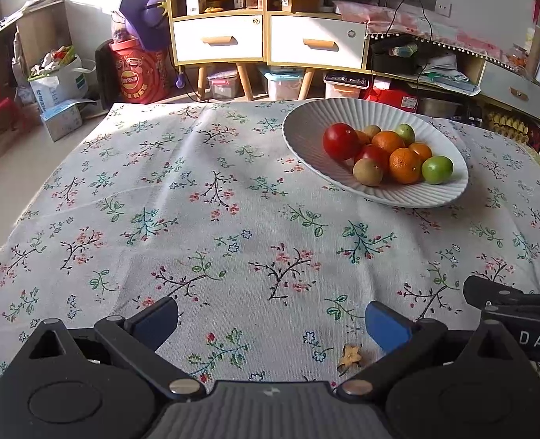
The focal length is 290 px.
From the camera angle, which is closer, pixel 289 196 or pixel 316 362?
pixel 316 362

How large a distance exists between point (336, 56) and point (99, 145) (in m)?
0.939

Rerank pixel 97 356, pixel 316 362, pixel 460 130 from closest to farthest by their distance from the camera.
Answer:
pixel 97 356 → pixel 316 362 → pixel 460 130

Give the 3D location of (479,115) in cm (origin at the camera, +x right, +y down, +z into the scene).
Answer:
(91.7, -47.2, 98.7)

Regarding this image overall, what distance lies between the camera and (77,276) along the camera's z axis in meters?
0.215

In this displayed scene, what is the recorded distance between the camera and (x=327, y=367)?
0.170 metres

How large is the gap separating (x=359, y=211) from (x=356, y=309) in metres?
0.102

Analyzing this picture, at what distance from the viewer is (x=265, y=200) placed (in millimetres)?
268

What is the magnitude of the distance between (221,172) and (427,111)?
117.2cm

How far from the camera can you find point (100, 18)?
1.072 m

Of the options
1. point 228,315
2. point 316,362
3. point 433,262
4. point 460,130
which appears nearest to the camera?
point 316,362

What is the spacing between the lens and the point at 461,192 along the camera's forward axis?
22.8 centimetres

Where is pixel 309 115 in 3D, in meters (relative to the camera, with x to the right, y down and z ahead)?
(0.046, -0.122, 0.327)

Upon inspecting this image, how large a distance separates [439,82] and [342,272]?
1.113 meters

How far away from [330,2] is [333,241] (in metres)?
1.174

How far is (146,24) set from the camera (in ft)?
3.105

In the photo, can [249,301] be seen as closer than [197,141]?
Yes

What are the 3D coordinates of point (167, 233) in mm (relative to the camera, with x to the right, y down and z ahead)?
(-91, 12, 248)

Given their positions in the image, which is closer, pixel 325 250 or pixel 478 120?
pixel 325 250

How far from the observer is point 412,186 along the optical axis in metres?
0.269

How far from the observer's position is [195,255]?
23.2cm

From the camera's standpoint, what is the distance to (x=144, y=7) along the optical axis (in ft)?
2.942

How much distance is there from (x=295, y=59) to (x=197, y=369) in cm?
110.8
